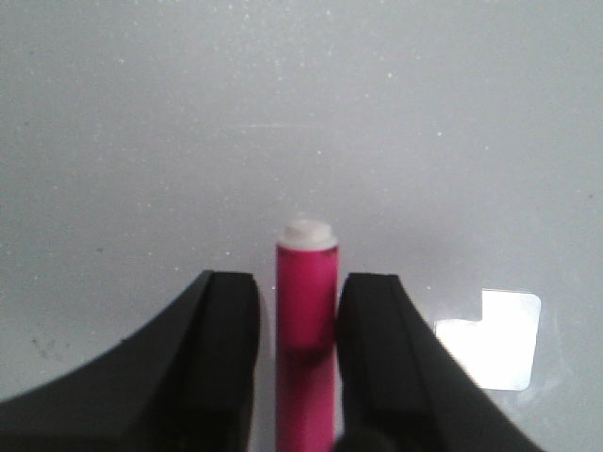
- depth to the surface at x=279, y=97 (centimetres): 12.1
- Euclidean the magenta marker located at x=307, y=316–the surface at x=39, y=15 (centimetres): 10.1
